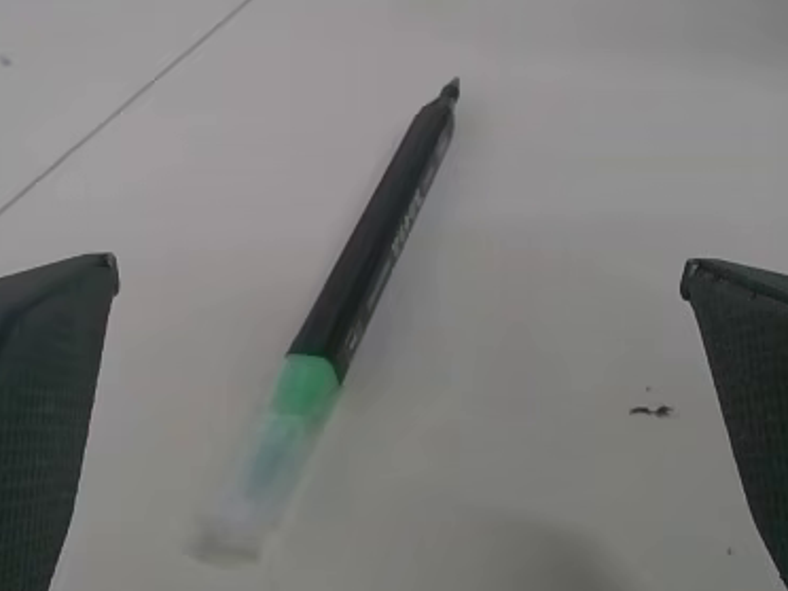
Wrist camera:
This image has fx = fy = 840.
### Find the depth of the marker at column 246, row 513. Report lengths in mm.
138 millimeters or so.

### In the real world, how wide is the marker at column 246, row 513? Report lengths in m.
0.011 meters

